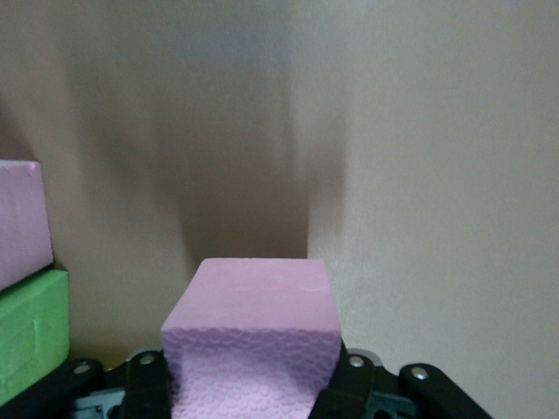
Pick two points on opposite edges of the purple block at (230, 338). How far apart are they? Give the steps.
Actual size ≈ 6.0 cm
Opposite edges: (162, 338), (341, 338)
Size in pixels = 341 - 162 = 179 px
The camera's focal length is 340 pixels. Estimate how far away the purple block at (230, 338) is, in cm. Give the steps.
Depth = focal length * actual size / size in pixels = 340 * 6.0 / 179 = 11.4 cm
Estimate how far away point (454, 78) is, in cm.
17.4
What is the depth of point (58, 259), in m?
0.199
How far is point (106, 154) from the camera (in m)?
0.183
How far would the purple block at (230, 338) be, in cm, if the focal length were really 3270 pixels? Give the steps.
Depth = focal length * actual size / size in pixels = 3270 * 6.0 / 179 = 109.6 cm
